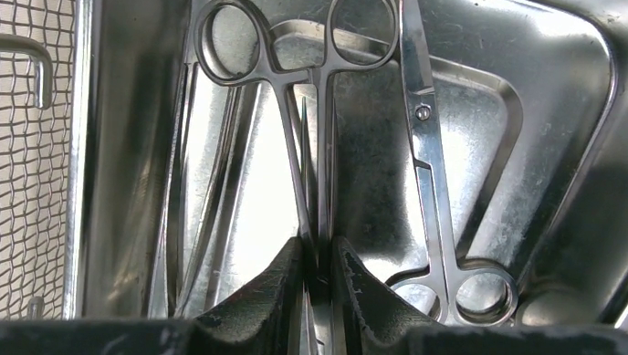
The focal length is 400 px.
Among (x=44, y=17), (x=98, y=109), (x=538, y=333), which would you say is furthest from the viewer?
(x=44, y=17)

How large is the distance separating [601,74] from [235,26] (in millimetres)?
124

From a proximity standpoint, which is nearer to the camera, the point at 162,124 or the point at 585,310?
the point at 585,310

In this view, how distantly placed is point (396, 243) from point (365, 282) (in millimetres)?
58

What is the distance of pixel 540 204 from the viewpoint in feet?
0.46

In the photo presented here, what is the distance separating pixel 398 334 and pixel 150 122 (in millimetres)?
112

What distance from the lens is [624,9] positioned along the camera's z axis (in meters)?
0.11

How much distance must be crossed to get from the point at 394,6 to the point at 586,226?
0.10m

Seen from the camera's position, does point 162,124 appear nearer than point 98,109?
No

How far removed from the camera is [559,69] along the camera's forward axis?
0.421 ft

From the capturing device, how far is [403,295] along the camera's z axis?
157 millimetres

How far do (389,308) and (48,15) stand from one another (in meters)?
0.15

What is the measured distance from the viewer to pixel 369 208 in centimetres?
15.0

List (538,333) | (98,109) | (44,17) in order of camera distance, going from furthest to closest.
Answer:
(44,17)
(98,109)
(538,333)

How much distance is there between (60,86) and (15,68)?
0.67 inches

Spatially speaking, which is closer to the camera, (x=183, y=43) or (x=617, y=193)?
(x=617, y=193)

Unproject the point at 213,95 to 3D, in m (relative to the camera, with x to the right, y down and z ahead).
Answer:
(-0.037, -0.030, 0.146)

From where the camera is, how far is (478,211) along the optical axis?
0.14 m

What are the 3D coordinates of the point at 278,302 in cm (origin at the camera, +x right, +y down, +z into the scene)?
(-0.8, 2.7, 8.5)

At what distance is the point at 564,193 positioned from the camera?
139mm

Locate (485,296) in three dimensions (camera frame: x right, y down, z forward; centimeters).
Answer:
(6.8, 4.7, 15.3)

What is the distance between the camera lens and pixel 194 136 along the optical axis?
151mm

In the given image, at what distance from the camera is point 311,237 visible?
0.15 metres
